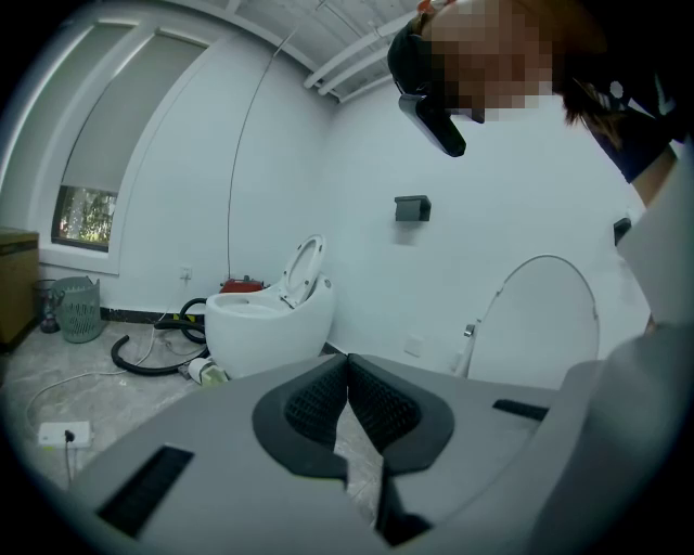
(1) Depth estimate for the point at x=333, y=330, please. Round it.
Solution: The point at x=333, y=330 lies at roughly 123 cm from the camera.
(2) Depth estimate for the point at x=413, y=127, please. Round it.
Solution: The point at x=413, y=127 lies at roughly 94 cm from the camera.
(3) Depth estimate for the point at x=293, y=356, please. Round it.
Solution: The point at x=293, y=356 lies at roughly 77 cm from the camera.
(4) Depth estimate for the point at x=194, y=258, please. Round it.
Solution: The point at x=194, y=258 lies at roughly 102 cm from the camera.
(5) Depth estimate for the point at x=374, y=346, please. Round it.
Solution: The point at x=374, y=346 lies at roughly 99 cm from the camera.
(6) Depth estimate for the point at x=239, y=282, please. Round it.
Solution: The point at x=239, y=282 lies at roughly 109 cm from the camera.
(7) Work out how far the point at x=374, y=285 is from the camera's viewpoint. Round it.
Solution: The point at x=374, y=285 lies at roughly 104 cm from the camera.
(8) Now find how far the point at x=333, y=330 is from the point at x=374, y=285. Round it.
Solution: distance from the point at x=374, y=285 to the point at x=333, y=330 is roughly 49 cm
